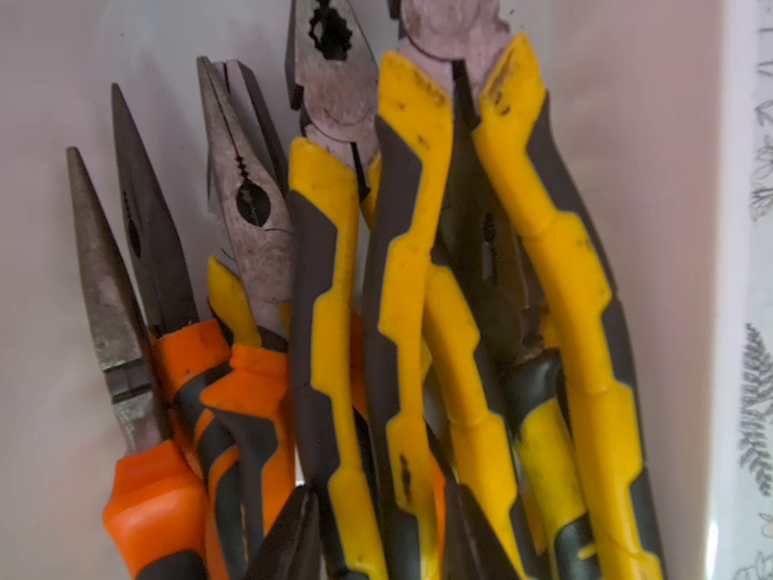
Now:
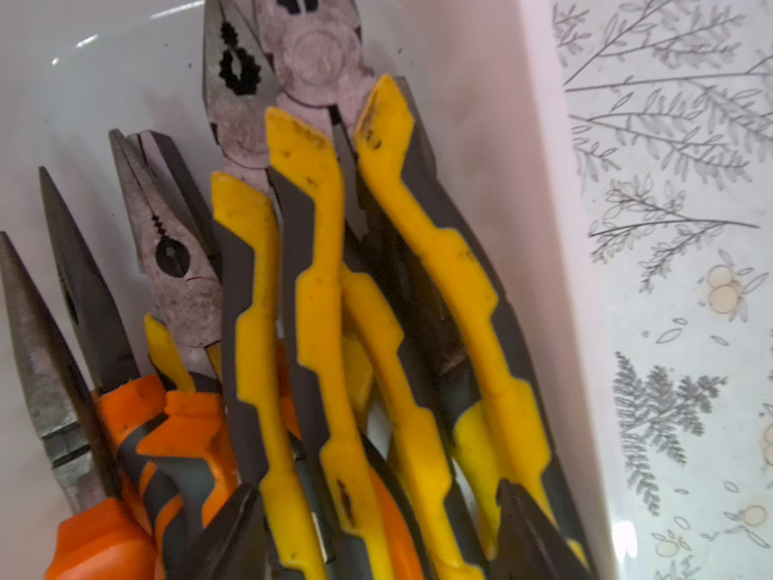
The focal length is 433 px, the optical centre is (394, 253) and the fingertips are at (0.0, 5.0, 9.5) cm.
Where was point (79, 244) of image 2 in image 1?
[148, 172]
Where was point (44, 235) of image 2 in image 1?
[111, 158]
